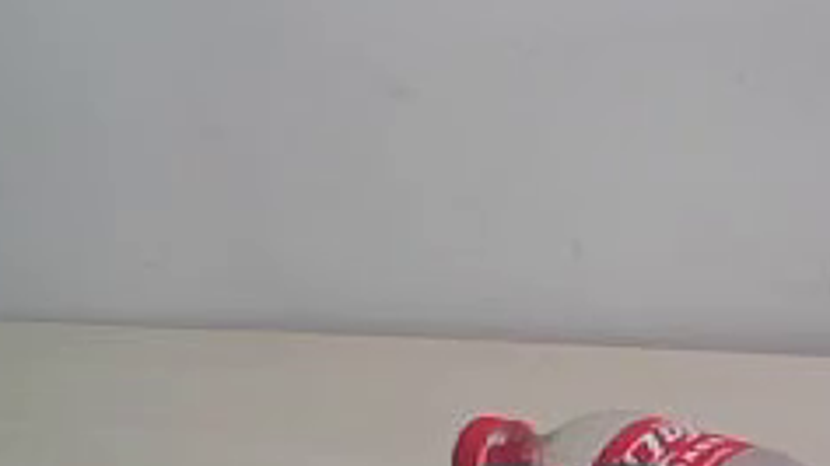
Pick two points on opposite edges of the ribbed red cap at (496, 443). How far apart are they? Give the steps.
True size ~ 3.2 cm
Opposite edges: (452, 458), (532, 431)
Size in the image = sqrt((532 - 452)**2 + (458 - 431)**2) = 84 px
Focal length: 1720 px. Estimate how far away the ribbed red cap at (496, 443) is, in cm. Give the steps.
Depth = focal length * true size / size in the image = 1720 * 3.2 / 84 = 65.5 cm
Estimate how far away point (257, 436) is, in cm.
76.6
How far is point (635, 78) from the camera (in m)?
0.760
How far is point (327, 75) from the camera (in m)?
0.826
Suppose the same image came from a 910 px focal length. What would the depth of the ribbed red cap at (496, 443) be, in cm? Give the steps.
Depth = focal length * true size / size in the image = 910 * 3.2 / 84 = 34.7 cm
